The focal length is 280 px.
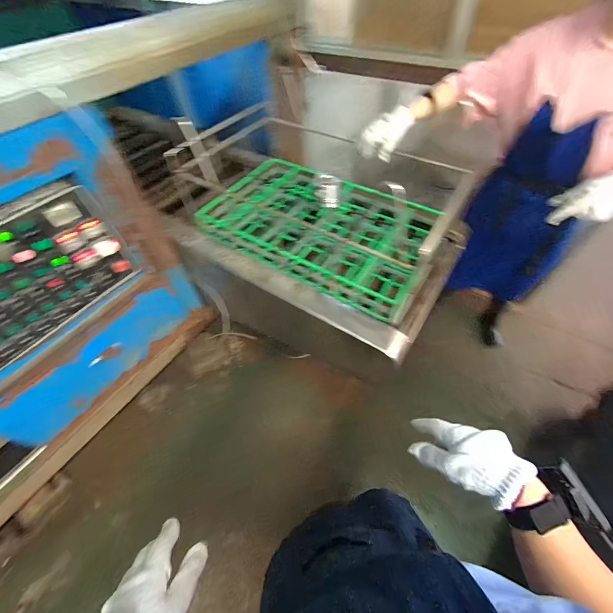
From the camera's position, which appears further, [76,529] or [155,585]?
[76,529]

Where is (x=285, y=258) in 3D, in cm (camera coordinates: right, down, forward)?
(-6.8, -16.0, 94.1)

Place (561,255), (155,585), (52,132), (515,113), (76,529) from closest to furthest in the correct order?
1. (155,585)
2. (52,132)
3. (515,113)
4. (76,529)
5. (561,255)

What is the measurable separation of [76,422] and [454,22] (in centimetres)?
210.7

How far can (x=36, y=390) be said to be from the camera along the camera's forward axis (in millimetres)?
944

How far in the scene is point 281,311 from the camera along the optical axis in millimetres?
1312

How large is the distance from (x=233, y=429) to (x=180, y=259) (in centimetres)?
84.7

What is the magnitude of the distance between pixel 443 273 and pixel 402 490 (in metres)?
0.92

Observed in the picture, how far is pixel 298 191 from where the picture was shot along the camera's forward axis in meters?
1.19

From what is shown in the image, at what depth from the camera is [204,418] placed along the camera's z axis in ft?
4.61

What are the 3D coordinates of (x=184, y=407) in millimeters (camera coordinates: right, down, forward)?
(-607, 502, 1406)

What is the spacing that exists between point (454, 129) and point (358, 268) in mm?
656

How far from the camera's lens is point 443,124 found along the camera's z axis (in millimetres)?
1079

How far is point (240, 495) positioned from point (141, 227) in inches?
46.13

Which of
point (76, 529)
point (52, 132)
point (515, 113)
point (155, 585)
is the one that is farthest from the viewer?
point (76, 529)

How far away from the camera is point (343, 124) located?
199.7 cm

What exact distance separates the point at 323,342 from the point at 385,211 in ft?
2.12

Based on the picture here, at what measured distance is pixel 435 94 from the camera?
34.26 inches

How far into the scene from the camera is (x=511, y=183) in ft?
3.34

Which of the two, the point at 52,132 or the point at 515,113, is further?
the point at 515,113

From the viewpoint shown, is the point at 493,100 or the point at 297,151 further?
the point at 297,151

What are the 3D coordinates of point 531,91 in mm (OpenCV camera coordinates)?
(623, -593, 783)

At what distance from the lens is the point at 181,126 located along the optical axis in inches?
29.82
